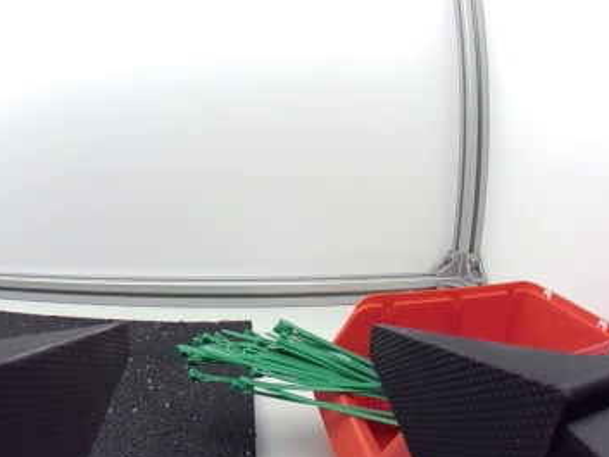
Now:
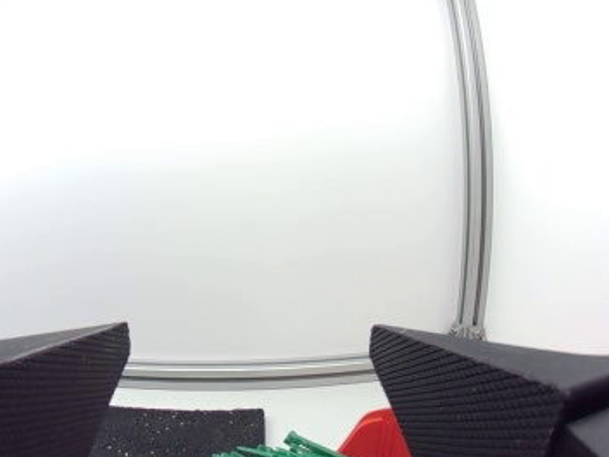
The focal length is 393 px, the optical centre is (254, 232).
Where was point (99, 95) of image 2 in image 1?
[100, 10]
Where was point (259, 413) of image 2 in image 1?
[247, 324]
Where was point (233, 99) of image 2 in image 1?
[233, 15]
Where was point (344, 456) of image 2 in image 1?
[339, 347]
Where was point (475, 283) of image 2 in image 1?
[469, 212]
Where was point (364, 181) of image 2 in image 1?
[360, 101]
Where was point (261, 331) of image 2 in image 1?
[250, 248]
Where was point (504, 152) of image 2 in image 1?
[500, 82]
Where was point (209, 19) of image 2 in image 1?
out of view
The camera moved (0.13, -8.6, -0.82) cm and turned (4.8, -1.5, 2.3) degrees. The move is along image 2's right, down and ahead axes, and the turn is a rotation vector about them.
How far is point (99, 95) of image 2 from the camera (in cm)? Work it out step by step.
In image 1: (100, 10)
Lens distortion: too large to triangulate
Depth by eye ≈ 58.3 cm
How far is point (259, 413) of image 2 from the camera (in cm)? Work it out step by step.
In image 1: (247, 324)
Lens distortion: too large to triangulate
Depth by eye ≈ 51.2 cm
